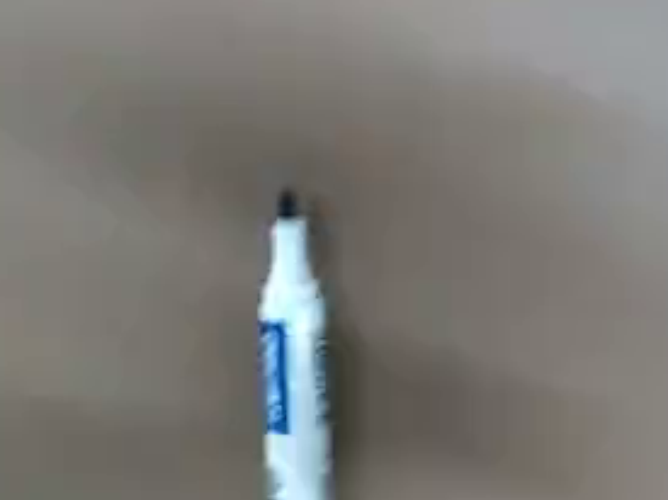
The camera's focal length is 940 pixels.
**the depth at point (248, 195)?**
Approx. 23.4 cm.

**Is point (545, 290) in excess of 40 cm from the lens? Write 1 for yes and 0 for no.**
0

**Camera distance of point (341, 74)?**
Approx. 22.5 cm.

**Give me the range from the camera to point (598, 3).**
Approx. 21.2 cm.

